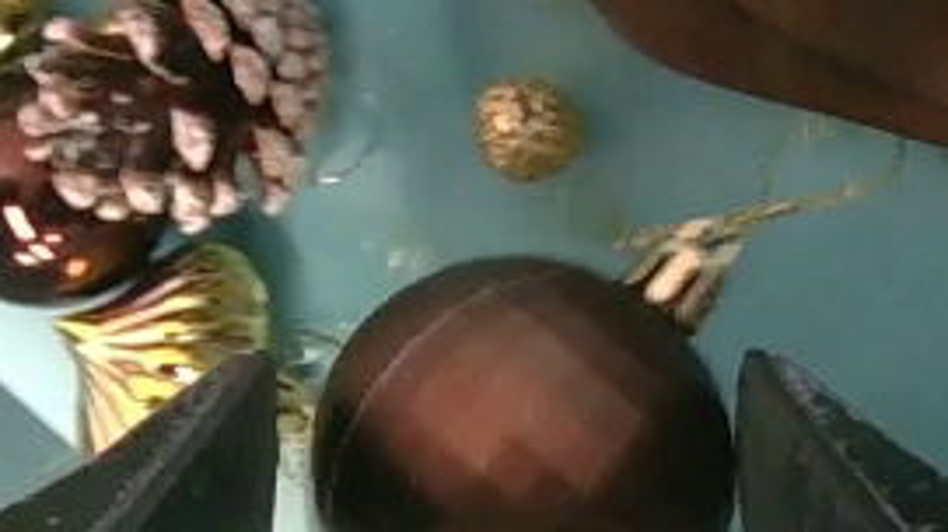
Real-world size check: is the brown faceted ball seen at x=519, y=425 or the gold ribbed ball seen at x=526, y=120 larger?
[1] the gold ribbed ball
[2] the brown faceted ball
2
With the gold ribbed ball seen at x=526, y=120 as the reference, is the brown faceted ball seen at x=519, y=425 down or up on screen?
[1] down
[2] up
1
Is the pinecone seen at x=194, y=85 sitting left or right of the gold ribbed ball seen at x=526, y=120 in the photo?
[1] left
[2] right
1
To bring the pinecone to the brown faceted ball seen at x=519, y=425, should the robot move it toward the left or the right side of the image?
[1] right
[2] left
1
